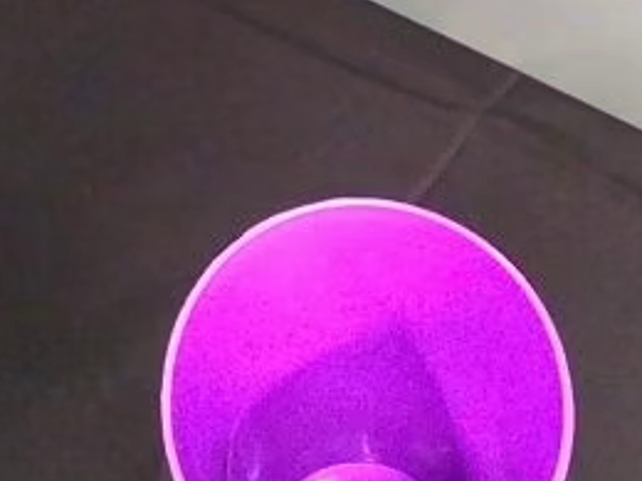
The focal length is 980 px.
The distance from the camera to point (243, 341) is 6.9 in.
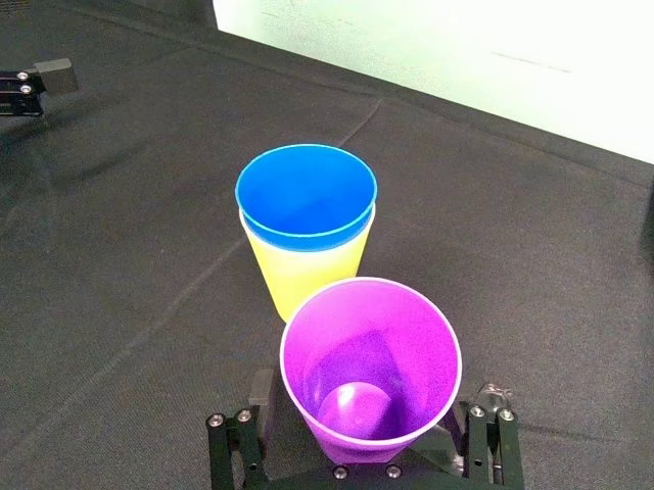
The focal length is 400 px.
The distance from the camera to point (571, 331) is 9.5 in.
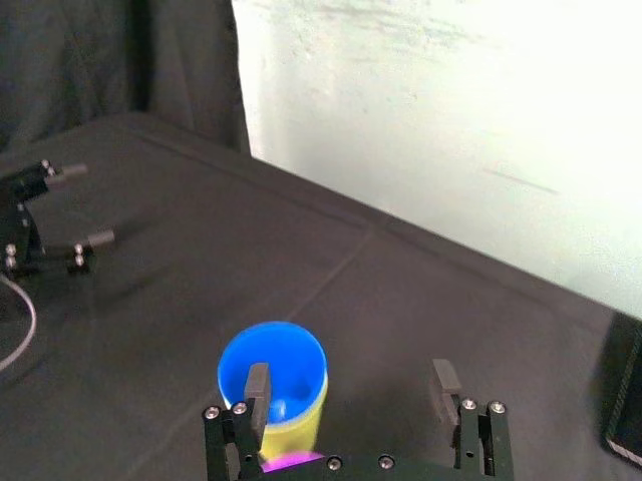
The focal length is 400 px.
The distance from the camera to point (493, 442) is 5.5 in.
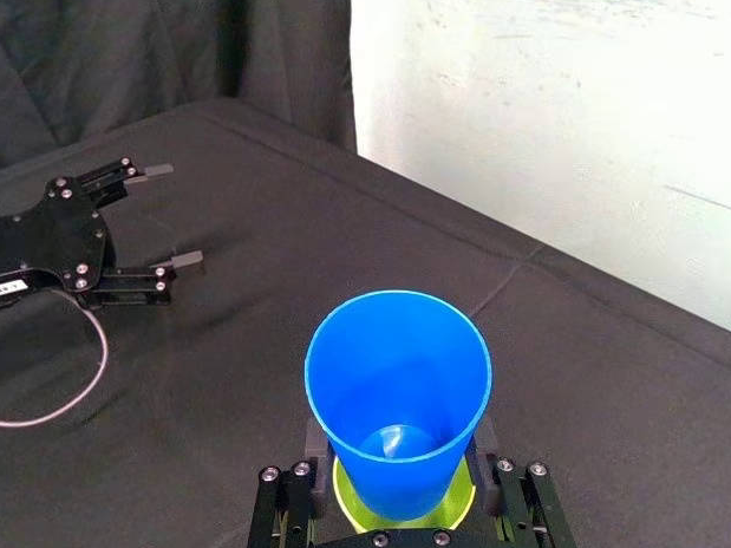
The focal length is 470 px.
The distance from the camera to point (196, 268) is 11.6 in.
